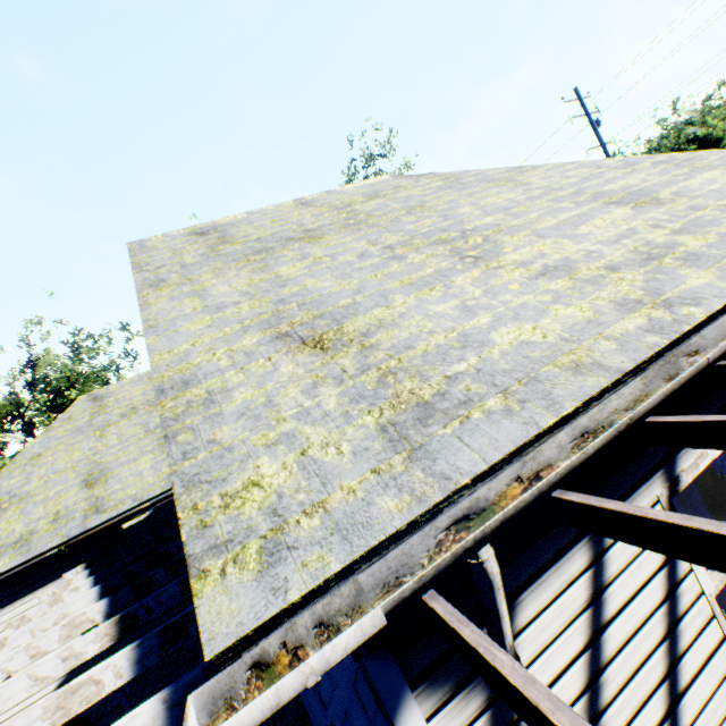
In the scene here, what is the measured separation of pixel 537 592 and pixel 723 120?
37958 mm

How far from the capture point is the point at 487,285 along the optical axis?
3291mm

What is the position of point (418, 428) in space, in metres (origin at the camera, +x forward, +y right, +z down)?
(2.01, 0.30, 0.36)

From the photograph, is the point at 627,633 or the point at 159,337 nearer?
the point at 627,633

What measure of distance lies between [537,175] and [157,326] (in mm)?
6609

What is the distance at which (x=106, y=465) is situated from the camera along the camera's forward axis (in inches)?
432

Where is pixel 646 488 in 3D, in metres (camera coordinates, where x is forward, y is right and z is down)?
(2.40, 1.87, 0.83)

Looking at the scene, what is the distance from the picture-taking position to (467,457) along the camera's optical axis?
71.2 inches

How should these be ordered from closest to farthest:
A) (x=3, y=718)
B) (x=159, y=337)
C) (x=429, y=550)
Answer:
(x=429, y=550) < (x=159, y=337) < (x=3, y=718)

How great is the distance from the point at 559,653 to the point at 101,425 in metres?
14.6

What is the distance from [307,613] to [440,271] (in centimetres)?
310

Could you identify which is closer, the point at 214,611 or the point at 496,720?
the point at 214,611

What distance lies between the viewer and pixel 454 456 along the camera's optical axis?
1.83 m

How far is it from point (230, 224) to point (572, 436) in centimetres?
653

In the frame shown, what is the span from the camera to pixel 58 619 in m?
4.01

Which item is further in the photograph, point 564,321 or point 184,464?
point 564,321

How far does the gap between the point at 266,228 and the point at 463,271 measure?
379 centimetres

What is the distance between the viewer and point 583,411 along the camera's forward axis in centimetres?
210

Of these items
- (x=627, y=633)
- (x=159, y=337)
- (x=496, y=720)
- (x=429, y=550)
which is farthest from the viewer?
(x=159, y=337)

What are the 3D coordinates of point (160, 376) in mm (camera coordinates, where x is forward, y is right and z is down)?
(2801, -1562, 101)

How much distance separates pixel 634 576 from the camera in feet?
7.38

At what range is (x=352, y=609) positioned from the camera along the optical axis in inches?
58.3

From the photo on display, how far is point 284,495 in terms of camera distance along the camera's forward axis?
178cm
